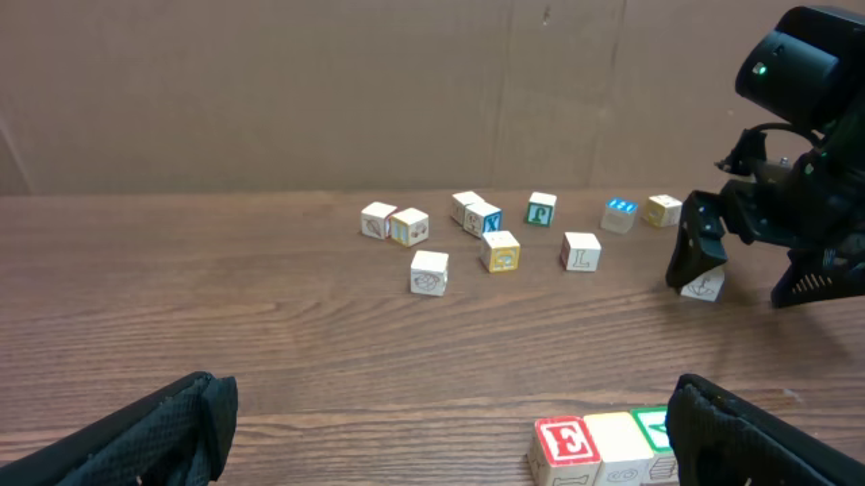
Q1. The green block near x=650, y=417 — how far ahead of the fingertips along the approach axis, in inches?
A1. Approximately 4.6 inches.

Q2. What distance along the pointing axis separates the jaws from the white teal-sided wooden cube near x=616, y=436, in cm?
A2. The white teal-sided wooden cube near x=616, y=436 is 10.4 centimeters ahead.

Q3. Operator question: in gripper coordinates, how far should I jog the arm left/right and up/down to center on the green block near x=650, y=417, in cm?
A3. To line the gripper up with the green block near x=650, y=417 in its own frame, it should move 13.0 centimeters right and 13.5 centimeters down.

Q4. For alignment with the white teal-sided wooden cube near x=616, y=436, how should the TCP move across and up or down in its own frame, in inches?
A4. To line the gripper up with the white teal-sided wooden cube near x=616, y=436 in its own frame, it should move 4.1 inches right and 5.3 inches down.

